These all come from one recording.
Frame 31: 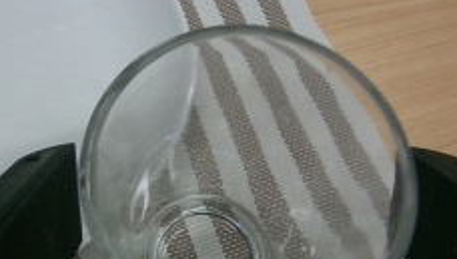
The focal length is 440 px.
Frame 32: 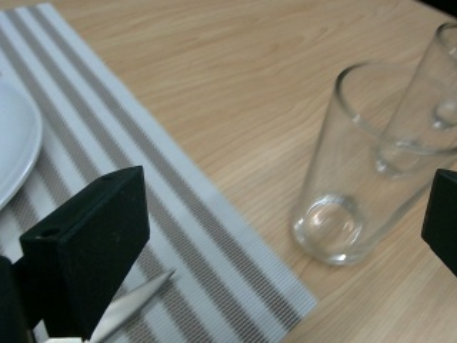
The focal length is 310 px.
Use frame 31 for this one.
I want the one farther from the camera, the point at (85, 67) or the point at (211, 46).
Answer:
The point at (85, 67)
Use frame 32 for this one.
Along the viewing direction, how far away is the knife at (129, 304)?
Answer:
17.2 centimeters
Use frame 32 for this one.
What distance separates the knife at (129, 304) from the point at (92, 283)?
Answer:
11.5 centimeters
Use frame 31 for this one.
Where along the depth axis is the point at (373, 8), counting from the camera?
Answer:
25.6 centimeters
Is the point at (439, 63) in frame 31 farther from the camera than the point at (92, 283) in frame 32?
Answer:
Yes
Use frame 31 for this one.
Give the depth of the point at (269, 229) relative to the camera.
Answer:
16.0 centimeters
